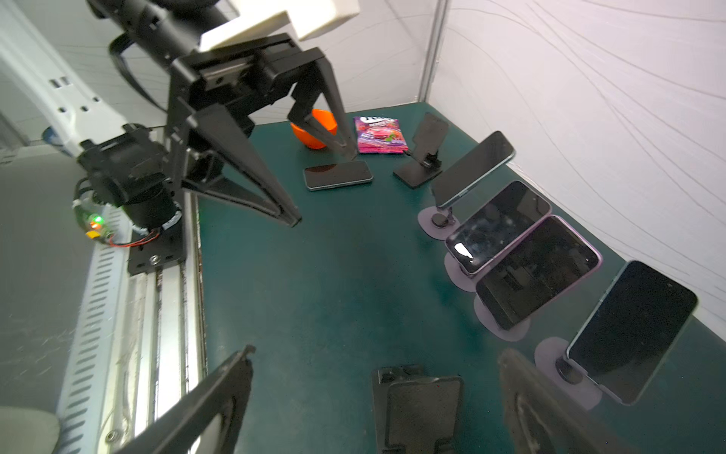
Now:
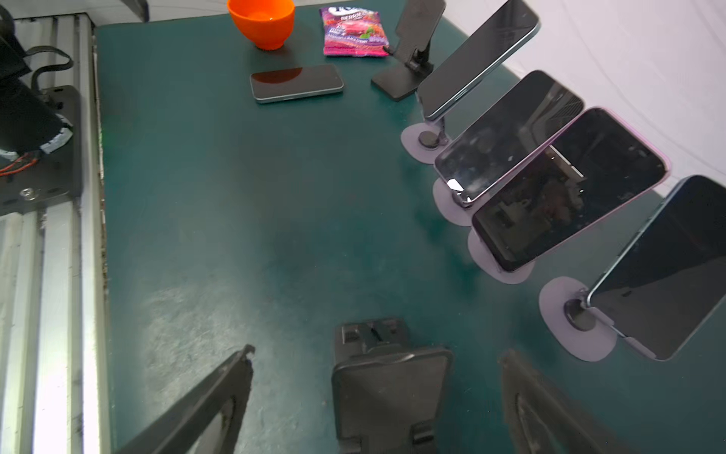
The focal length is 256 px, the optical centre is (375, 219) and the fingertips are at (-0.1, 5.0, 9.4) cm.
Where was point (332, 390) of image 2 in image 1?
[381, 410]
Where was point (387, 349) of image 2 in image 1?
[420, 377]
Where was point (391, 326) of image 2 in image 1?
[417, 370]
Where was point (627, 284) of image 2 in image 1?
[595, 342]
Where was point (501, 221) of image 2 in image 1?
[509, 284]
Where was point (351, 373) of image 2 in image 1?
[399, 388]
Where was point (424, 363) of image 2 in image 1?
[445, 385]
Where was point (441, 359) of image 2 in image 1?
[456, 383]
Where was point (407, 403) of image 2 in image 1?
[433, 419]
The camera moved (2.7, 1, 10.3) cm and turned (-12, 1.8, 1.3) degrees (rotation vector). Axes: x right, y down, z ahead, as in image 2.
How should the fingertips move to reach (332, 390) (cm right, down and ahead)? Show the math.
Same point in image 1: (381, 410)
Lens distortion: small, but non-square pixels can throw off triangulation
Estimated depth ≈ 13.5 cm
Right of the camera ≈ -2.3 cm
Down from the camera ≈ 8.5 cm
From the fingertips = (right, down, depth) - fingertips = (-2.3, 8.5, 13.5) - (-0.1, 5.0, 9.4) = (-2.2, 3.5, 4.1) cm
Between the fingers? no
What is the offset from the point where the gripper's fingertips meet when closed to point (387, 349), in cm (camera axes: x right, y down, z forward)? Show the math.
Same point in image 1: (420, 377)
Lens distortion: small, but non-square pixels can throw off triangulation
Estimated depth ≈ 14.9 cm
Right of the camera ≈ 0.7 cm
Down from the camera ≈ 7.1 cm
From the fingertips = (right, down, depth) - fingertips = (0.7, 7.1, 14.9) - (-0.1, 5.0, 9.4) = (0.8, 2.1, 5.5) cm
Between the fingers? no
